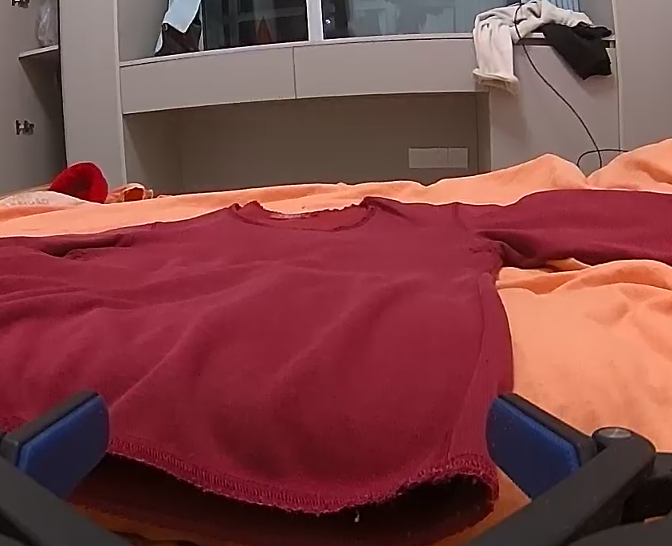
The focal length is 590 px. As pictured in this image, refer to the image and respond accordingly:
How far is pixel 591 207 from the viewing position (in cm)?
52.8

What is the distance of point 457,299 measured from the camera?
1.053ft

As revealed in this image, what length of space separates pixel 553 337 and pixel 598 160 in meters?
1.96

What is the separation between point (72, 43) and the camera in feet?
6.95

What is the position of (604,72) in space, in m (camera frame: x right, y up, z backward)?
(0.983, 0.713, -1.901)

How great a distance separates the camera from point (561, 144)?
199.5cm

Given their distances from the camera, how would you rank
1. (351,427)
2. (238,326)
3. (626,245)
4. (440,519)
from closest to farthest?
(440,519) → (351,427) → (238,326) → (626,245)

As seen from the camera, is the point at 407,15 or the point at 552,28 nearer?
the point at 552,28

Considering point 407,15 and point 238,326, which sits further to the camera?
point 407,15

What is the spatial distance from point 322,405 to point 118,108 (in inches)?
87.37

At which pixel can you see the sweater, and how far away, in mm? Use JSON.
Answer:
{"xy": [244, 331], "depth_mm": 293}

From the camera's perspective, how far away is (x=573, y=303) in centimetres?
35.6

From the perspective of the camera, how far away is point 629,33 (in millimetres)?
1858

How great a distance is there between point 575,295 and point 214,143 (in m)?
2.48

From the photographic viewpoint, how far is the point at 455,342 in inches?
10.47

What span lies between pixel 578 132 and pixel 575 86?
16.8 cm

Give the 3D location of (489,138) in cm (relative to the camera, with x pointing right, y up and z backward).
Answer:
(56.6, 49.0, -208.7)

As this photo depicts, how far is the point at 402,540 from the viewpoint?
0.608ft
